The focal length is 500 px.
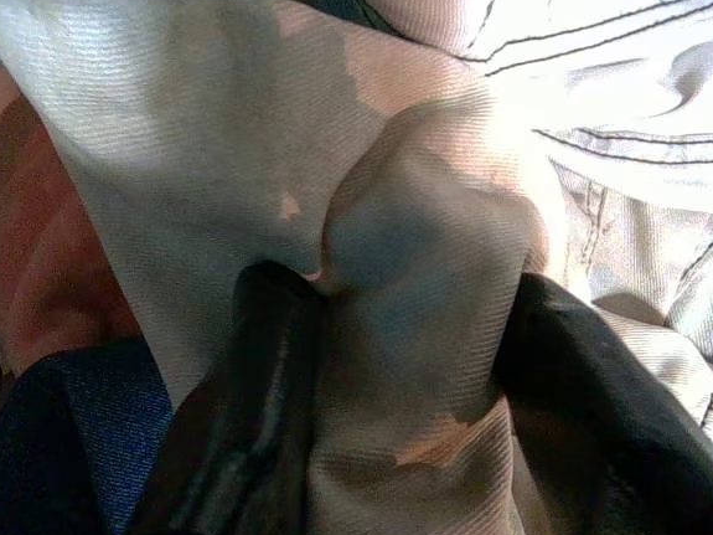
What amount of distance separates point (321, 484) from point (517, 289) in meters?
0.044

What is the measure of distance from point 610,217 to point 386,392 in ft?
0.245

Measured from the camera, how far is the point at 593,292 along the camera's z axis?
12.2 centimetres

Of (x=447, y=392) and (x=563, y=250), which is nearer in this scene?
(x=447, y=392)

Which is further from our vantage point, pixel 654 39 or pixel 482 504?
pixel 654 39

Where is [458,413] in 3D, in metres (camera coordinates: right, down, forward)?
(0.017, 0.024, 0.082)

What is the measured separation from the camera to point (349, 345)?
0.285 feet

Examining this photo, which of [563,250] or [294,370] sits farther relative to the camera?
[563,250]

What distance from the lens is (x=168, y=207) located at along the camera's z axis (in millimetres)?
90

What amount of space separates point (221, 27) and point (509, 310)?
2.53 inches

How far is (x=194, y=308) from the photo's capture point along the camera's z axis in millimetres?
96

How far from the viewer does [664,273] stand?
0.402 feet

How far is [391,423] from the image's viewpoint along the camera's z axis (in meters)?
0.082

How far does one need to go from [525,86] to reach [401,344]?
60 millimetres

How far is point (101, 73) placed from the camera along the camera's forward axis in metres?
0.080

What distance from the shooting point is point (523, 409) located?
8.0cm

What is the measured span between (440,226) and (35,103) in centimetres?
7.2

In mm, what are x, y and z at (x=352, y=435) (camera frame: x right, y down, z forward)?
(-1, 27, 81)

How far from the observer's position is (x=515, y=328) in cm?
8.1

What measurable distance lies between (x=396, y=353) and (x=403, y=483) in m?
0.021

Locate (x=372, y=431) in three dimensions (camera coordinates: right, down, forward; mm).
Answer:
(3, 26, 82)
